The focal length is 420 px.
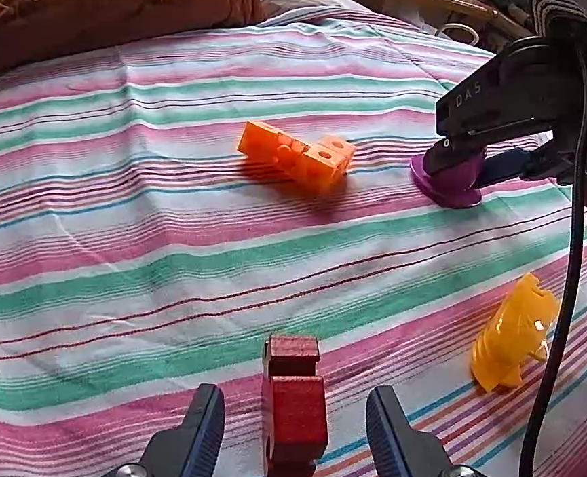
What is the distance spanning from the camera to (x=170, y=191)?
215 mm

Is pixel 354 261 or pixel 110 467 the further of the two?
pixel 354 261

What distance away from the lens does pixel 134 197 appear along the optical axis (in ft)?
0.680

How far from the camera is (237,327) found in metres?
0.164

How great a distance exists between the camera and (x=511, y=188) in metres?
0.297

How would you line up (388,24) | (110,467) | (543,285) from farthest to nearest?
(388,24)
(543,285)
(110,467)

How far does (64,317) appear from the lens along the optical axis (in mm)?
150

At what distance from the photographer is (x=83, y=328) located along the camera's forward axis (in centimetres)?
14.8

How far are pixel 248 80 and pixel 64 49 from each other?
180 millimetres

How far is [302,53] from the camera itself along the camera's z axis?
1.310ft

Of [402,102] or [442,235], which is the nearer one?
[442,235]

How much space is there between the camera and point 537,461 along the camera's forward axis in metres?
0.137

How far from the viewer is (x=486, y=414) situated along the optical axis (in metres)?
0.152

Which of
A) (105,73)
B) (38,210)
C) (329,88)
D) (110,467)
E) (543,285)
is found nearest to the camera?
(110,467)

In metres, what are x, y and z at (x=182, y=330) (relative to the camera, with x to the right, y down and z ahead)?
(-0.044, 0.036, 0.158)

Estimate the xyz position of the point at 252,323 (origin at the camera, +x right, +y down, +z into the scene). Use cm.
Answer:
(-1.7, 3.4, 16.7)

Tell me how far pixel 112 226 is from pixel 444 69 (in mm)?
446

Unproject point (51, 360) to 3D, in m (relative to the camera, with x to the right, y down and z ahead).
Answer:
(-0.093, 0.044, 0.135)

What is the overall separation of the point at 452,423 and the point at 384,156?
0.626 feet

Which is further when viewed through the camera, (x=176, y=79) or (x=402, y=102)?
(x=402, y=102)

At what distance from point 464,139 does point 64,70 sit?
32.0 cm

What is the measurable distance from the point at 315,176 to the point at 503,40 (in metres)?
1.704

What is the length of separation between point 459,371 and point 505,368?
2.3 cm
